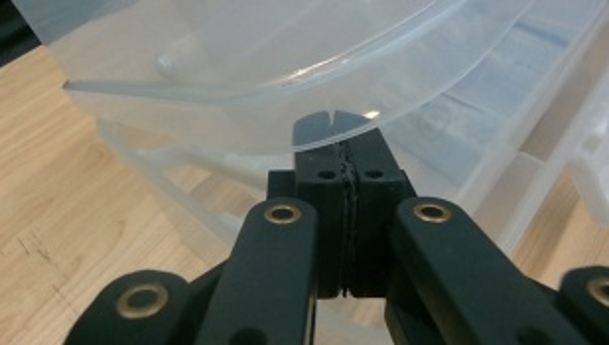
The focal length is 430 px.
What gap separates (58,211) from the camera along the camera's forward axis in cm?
29.1

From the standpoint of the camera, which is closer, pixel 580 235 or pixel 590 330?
pixel 590 330

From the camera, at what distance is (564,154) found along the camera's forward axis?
18.0cm

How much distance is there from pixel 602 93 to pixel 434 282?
17.8 centimetres

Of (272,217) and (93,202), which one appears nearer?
(272,217)

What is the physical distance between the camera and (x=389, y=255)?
0.089 meters

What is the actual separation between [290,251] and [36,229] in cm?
27.9

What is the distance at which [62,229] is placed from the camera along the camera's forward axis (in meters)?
0.281

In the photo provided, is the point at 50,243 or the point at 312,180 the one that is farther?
the point at 50,243

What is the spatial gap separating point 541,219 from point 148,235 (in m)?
0.245

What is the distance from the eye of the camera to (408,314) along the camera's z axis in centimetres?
8.1

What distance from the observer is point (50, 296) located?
252 mm

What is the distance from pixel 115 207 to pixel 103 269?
0.045 metres

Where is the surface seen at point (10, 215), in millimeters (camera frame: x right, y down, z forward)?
(-203, 30, 291)

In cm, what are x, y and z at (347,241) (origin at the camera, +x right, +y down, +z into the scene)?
(0.9, 1.5, 9.2)

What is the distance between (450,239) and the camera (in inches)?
2.79

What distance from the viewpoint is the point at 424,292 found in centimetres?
6.8
